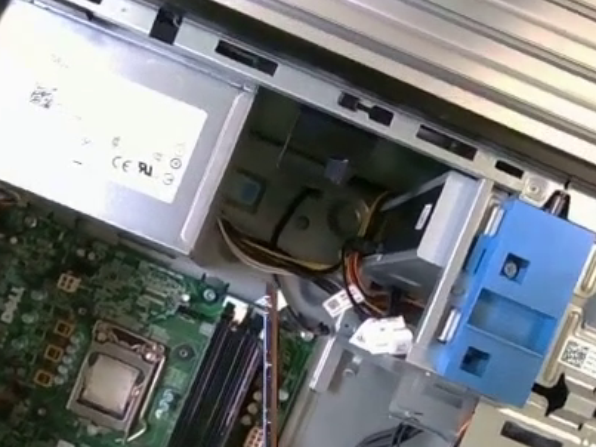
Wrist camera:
How much length does the blue bracket have?
1: 115mm
2: 80mm
Answer:
2
teleop here, will the blue bracket fit between the pads at 30mm open?
1: Yes
2: No
Answer:
2
Guess how far the blue bracket is from the lens.
1: 250mm
2: 145mm
Answer:
1
